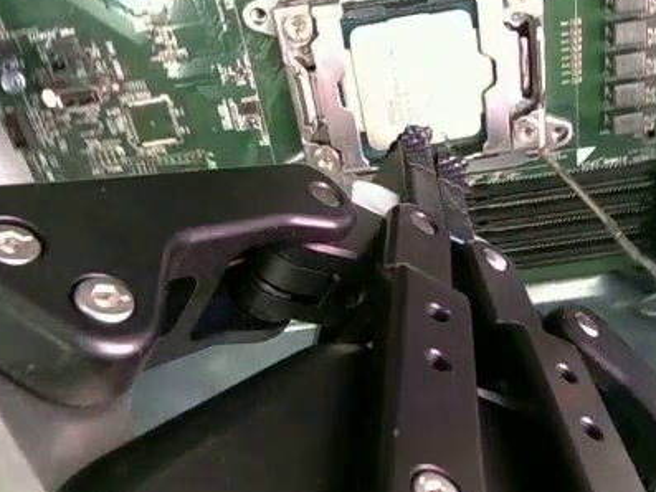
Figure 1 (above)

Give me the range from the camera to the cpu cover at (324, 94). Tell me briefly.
Looks like 214 millimeters.
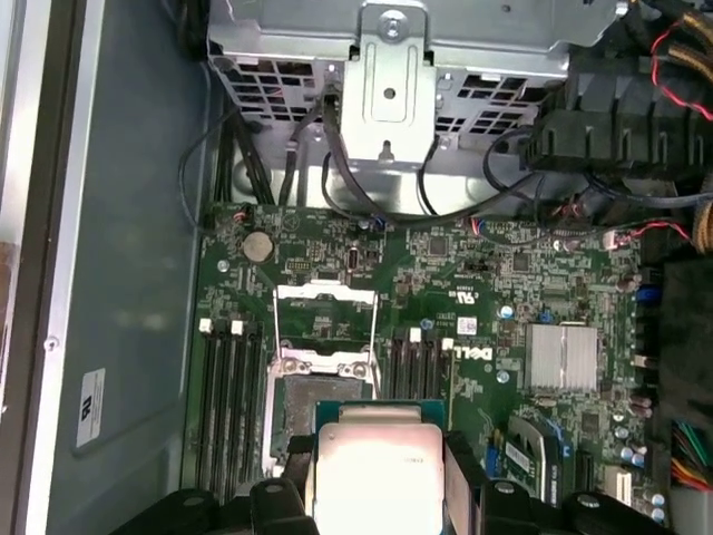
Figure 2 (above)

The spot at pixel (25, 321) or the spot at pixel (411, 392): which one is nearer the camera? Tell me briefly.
Going with the spot at pixel (25, 321).
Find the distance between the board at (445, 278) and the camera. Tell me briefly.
Estimated at 304 millimeters.
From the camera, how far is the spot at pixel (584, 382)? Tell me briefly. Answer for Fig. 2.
287 millimeters from the camera.
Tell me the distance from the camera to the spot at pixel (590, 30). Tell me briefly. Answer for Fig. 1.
Approximately 204 millimeters.
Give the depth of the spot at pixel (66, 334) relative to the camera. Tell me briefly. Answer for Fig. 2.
It's roughly 151 millimeters from the lens.
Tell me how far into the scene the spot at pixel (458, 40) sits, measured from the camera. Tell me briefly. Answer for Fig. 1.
Its depth is about 201 millimeters.
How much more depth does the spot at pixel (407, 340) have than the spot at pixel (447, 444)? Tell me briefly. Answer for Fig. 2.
Around 147 millimeters, I think.
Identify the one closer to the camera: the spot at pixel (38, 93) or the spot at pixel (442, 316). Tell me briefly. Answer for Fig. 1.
The spot at pixel (442, 316) is in front.
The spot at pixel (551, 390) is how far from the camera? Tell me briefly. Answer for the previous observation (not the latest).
I'd estimate 86 millimeters.
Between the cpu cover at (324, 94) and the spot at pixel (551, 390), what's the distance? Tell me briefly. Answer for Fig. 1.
I get 149 millimeters.
